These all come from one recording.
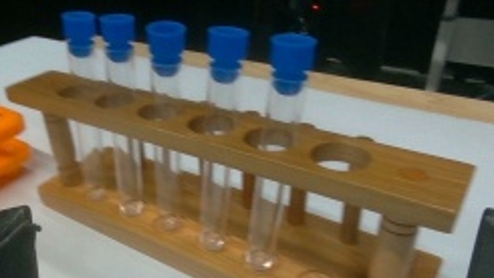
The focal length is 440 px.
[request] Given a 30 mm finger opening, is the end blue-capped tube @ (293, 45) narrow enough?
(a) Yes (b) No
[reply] (a) Yes
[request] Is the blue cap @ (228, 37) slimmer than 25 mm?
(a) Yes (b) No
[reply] (a) Yes
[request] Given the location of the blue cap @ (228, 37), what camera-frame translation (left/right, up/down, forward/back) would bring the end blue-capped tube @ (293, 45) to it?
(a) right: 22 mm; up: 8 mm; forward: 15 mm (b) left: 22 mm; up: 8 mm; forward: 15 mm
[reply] (b) left: 22 mm; up: 8 mm; forward: 15 mm
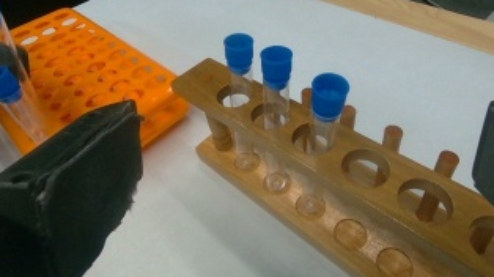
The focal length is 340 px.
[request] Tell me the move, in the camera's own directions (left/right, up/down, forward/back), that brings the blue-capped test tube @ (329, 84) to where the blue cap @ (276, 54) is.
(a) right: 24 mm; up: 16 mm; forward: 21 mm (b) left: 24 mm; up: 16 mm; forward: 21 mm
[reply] (b) left: 24 mm; up: 16 mm; forward: 21 mm
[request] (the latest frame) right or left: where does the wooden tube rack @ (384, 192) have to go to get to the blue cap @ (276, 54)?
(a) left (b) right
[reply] (a) left
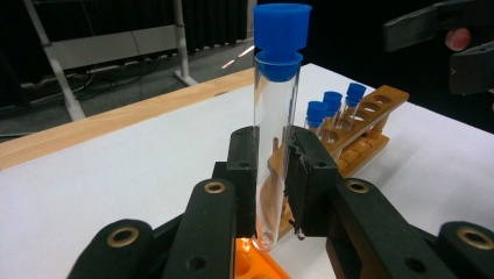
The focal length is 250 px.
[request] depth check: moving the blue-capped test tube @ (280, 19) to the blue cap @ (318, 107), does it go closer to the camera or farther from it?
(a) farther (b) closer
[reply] (a) farther
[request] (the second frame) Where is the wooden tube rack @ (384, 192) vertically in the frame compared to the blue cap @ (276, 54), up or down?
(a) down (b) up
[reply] (a) down
